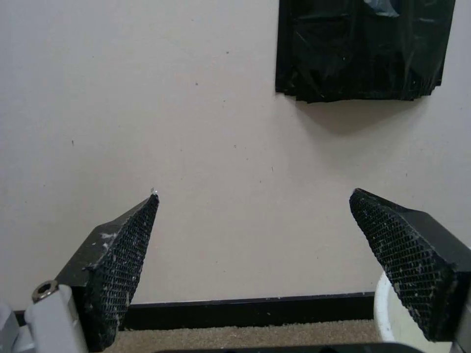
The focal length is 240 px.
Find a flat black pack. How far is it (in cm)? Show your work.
Position in the image: (363, 49)
Edges: (276, 51), (445, 51)
Size in the image = 445 - 276 = 169 px
Physical size ≈ 31.2 cm
Distance = focal length × physical size / size in the image = 240 × 31.2 / 169 = 44.3 cm
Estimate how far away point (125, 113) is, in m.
0.47
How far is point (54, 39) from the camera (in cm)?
44.4
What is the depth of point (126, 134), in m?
0.48
